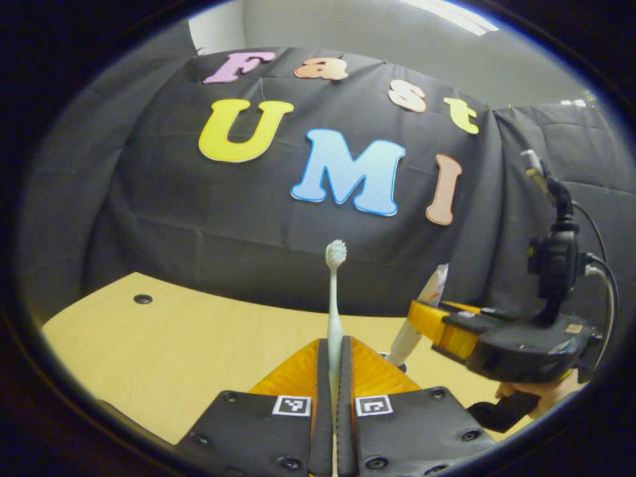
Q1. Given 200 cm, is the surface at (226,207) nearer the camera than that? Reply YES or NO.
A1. YES.

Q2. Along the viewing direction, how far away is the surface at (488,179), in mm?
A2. The depth is 834 mm.

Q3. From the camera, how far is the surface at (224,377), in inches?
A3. 10.8 in or so.

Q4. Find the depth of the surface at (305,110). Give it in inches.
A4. Around 29.6 in.

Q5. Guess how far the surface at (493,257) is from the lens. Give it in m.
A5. I'd say 0.847 m.

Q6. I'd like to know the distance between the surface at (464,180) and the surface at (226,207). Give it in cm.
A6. About 108.2 cm apart.

